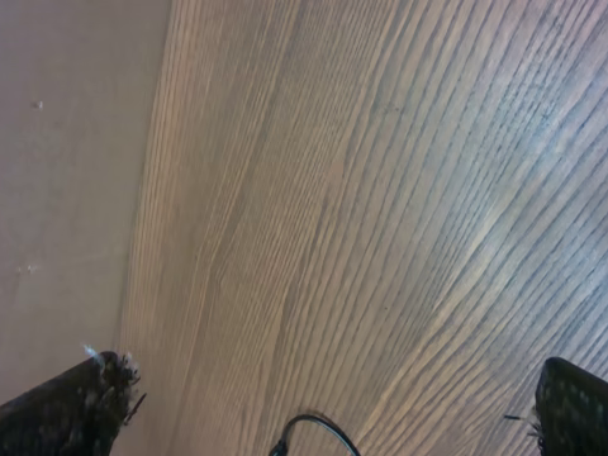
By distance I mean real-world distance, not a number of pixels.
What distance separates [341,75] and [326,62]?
1.8 centimetres

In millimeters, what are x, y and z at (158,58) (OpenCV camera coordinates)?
(-155, -183, 456)

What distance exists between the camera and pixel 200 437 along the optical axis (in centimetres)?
52.8

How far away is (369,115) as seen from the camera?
0.299 m

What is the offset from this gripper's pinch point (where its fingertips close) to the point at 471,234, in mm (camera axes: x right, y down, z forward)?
(103, -30, 169)

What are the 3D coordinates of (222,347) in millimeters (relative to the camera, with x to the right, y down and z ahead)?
(-89, 133, 465)

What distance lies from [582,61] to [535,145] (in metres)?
0.049

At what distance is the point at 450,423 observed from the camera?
0.296 metres

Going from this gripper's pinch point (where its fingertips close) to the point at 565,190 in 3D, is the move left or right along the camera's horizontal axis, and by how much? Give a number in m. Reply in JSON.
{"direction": "right", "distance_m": 0.143}

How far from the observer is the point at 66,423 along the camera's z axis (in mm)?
74

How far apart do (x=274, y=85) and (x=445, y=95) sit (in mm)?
155

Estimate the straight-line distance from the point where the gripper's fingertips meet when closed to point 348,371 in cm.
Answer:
27.4

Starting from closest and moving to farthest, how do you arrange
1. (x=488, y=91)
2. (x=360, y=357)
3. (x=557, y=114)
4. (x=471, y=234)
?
1. (x=557, y=114)
2. (x=488, y=91)
3. (x=471, y=234)
4. (x=360, y=357)

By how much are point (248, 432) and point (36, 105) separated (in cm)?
39.4

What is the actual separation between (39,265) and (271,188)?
308 mm

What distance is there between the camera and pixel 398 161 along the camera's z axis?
0.952ft

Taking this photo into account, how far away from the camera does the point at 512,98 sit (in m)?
0.234

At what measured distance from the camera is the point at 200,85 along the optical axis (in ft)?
1.371

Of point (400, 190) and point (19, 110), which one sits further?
point (19, 110)

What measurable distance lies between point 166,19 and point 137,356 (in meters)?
0.441

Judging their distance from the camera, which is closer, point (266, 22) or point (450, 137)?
point (450, 137)

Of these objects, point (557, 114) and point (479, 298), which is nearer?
point (557, 114)

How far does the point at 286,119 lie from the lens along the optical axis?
0.352 m

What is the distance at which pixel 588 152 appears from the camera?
213 millimetres

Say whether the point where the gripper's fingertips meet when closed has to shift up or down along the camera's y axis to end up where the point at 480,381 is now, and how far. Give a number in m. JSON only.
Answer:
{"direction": "down", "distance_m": 0.073}

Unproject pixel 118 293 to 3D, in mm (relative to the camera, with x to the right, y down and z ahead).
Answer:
(-258, 91, 599)

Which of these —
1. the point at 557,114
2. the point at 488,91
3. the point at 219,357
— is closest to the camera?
the point at 557,114
